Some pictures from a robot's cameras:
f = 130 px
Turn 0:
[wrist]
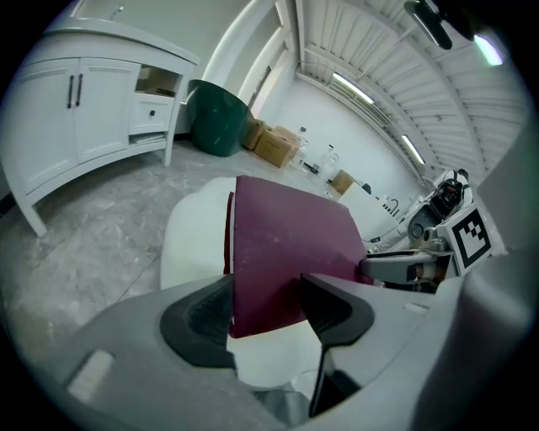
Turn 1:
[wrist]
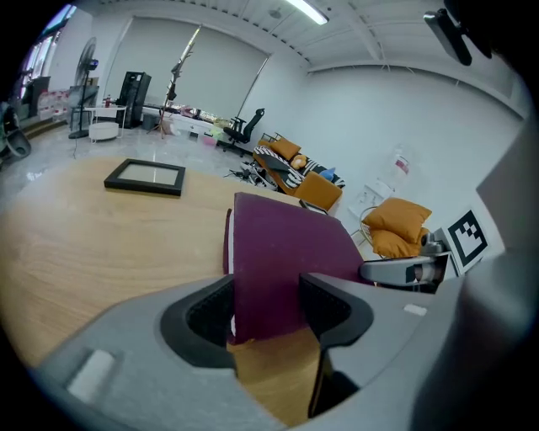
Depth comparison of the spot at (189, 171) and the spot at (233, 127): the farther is the spot at (233, 127).
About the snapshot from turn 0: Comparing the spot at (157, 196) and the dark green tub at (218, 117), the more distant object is the dark green tub at (218, 117).
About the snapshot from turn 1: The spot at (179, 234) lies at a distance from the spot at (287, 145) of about 111.6 in.
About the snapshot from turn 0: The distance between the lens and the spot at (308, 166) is 153.5 in.
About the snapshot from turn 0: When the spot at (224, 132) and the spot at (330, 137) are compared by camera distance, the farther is the spot at (330, 137).
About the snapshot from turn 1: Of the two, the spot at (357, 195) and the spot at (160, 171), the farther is the spot at (357, 195).
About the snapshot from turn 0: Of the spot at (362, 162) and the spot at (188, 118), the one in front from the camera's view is the spot at (188, 118).
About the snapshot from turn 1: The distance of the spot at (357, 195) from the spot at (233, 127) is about 121.7 in.
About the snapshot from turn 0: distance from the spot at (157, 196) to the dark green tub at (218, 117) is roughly 32.4 in
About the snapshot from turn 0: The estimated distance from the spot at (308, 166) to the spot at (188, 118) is 145.7 in.
